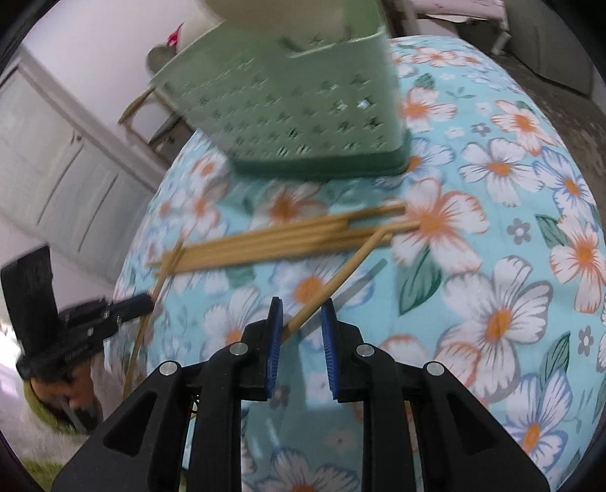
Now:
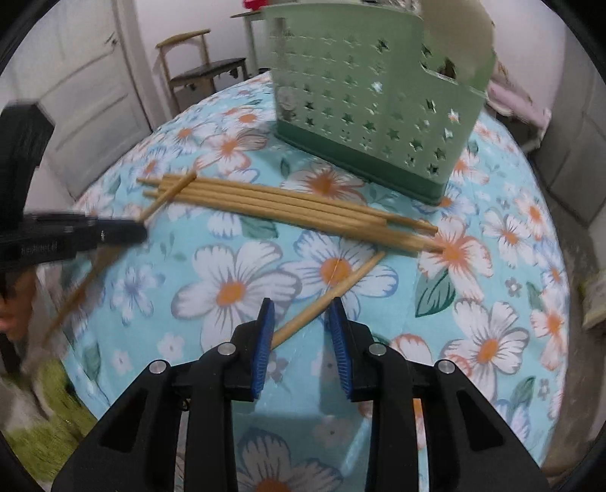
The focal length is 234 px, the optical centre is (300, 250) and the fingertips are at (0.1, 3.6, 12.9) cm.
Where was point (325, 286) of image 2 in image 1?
[302, 305]
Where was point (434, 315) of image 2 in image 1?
[421, 306]
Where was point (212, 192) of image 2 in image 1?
[198, 256]
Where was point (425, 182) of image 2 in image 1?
[378, 156]
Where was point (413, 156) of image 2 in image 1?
[350, 139]
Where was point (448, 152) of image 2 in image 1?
[381, 115]
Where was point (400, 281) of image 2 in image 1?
[376, 281]
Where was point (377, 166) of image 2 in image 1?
[327, 163]
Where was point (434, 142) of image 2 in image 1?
[358, 115]
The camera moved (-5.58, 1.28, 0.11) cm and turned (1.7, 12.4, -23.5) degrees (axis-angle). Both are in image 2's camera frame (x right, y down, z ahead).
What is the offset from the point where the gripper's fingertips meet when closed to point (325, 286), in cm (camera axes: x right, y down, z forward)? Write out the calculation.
In image 1: (302, 305)
Lens distortion: small
Corrected for the turn = (302, 305) rotated by (-1.7, -12.4, 23.5) degrees = (227, 300)
Parallax in x = 227 - 325 = -98 px
Pixels from centre = 227 - 300 = -73 px
Depth = (focal length * move right - pixels from centre * move ahead) / parallax = (234 * (-5.58) - (-73) * 0.11) / (-98) = (-1305.72 - (-8.03)) / (-98) = -1297.69 / (-98) = 13.2 cm
Right of the camera = (x - centre x) * depth / focal length = (325 - 300) * 13.2 / 234 = 1.4 cm
Down from the camera = (y - centre y) * depth / focal length = (286 - 250) * 13.2 / 234 = 2.0 cm
From the fingertips = (right, down, depth) - fingertips = (1.4, 2.0, 13.2) - (0.1, 3.6, 12.9) = (1.3, -1.6, 0.3) cm
Would closing now pinch that exact spot? maybe
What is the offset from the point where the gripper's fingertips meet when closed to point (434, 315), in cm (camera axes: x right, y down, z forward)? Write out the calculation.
In image 1: (421, 306)
Lens distortion: too large to triangulate
Depth ~ 11.5 cm
Right of the camera ~ 7.8 cm
Down from the camera ~ 3.8 cm
From the fingertips = (right, down, depth) - fingertips = (7.8, 3.8, 11.5) - (0.1, 3.6, 12.9) = (7.7, 0.2, -1.4) cm
Would closing now pinch that exact spot? no
